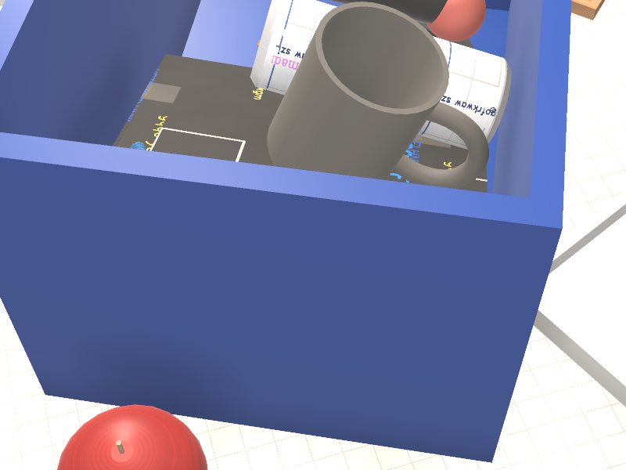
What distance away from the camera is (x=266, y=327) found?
51.3cm

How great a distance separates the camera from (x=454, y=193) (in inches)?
16.69

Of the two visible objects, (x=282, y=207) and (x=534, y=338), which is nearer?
(x=282, y=207)

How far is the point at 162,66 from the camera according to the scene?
635 millimetres

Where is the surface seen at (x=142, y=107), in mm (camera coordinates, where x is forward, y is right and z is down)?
(590, -95, -71)

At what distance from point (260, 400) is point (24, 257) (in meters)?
0.155

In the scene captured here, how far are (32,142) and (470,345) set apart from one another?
217mm

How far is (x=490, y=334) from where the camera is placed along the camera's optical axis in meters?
0.484

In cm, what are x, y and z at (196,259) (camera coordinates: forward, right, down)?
(47.5, -5.2, 1.1)

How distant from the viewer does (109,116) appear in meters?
0.628

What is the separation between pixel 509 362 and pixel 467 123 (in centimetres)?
11.4

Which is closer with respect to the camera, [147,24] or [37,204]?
[37,204]

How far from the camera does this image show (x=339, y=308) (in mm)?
488

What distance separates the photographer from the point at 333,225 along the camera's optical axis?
1.433 feet

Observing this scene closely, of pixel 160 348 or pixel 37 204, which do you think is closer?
pixel 37 204

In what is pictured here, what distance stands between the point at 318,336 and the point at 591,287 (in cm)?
22.3

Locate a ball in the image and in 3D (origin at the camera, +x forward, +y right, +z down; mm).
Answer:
[459, 19], at (718, 99, -146)

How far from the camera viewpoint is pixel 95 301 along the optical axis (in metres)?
0.521
